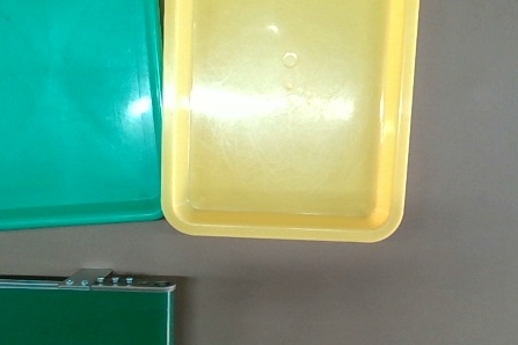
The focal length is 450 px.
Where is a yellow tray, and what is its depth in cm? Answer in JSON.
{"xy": [291, 94], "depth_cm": 50.2}
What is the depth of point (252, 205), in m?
0.515
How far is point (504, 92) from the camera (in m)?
0.515
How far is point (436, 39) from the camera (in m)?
0.505
